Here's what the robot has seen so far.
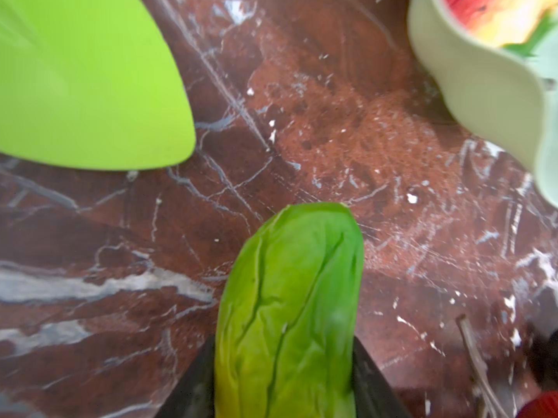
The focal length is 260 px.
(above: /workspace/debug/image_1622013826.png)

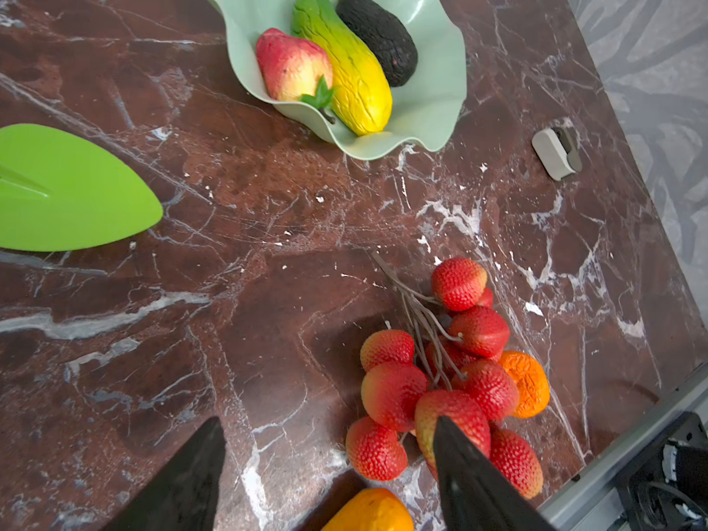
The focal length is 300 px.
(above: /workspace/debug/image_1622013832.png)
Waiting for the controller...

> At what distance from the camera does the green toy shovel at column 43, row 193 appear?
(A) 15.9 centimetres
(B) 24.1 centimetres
A
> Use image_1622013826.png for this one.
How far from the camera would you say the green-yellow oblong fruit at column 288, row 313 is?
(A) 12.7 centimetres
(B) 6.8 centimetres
B
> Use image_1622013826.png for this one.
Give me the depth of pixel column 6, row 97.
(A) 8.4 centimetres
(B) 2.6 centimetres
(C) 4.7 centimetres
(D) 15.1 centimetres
A
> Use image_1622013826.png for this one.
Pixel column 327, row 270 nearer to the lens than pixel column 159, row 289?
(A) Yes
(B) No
A
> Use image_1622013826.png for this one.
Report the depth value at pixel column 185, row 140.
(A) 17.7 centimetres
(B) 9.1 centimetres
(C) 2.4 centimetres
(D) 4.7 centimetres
B
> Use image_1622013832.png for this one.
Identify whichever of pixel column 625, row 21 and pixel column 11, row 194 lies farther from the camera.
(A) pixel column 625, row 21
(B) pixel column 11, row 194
A
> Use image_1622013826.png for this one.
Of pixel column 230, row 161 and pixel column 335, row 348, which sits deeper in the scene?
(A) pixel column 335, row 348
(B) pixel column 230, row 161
B
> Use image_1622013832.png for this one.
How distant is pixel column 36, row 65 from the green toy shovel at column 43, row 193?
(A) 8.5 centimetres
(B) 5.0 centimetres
A
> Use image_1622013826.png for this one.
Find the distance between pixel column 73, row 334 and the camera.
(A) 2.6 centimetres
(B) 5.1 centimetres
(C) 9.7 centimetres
C
